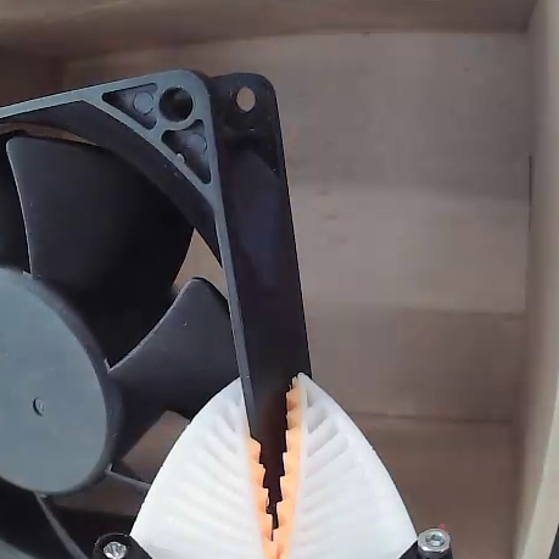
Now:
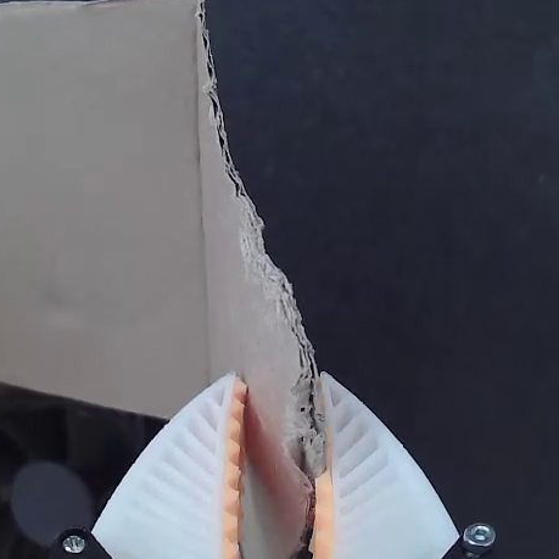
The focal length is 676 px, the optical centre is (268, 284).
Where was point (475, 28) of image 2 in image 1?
out of view
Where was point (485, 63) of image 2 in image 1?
out of view
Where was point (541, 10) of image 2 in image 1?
out of view
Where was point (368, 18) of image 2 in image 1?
out of view
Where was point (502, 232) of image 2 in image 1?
out of view
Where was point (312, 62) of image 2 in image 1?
out of view
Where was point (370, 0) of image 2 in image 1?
out of view
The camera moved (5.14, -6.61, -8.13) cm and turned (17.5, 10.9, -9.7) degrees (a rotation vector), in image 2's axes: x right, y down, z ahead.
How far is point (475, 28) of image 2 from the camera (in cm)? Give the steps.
Match in image 1: out of view, so can't triangulate
Depth ≈ 30.4 cm
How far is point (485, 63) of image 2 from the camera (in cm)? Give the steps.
Match in image 1: out of view, so can't triangulate
Depth ≈ 30.0 cm
